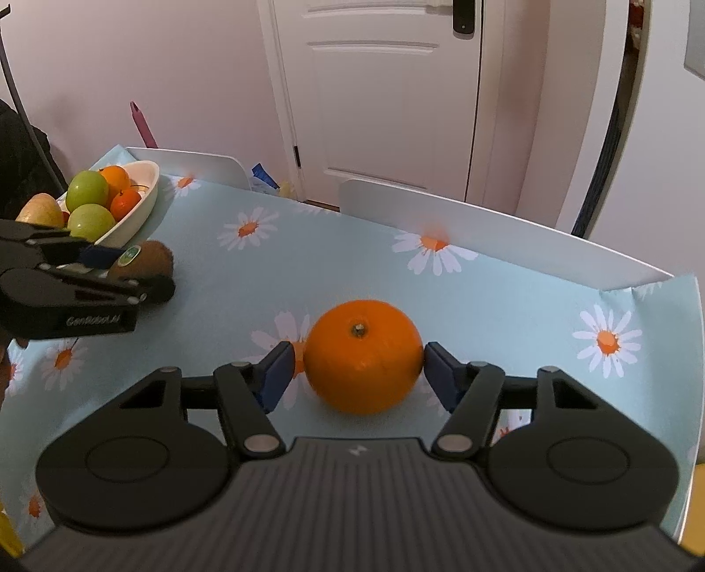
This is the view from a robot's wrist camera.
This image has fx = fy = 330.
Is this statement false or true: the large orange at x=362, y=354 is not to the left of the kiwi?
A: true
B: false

A

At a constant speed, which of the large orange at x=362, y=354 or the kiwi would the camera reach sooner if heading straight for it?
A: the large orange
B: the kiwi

A

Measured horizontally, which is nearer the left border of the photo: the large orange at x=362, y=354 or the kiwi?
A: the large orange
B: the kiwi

B

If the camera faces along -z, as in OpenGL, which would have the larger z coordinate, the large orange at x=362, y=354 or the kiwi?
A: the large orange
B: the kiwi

A

